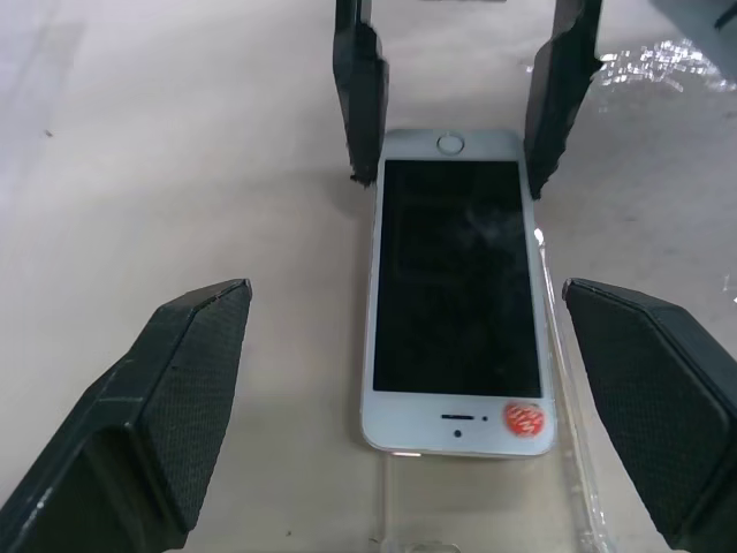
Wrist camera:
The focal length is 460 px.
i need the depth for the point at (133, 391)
0.060 metres from the camera.

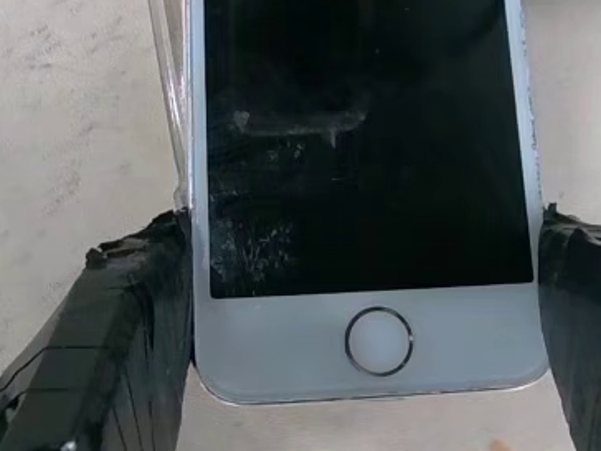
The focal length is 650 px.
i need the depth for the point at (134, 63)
0.114 metres from the camera.

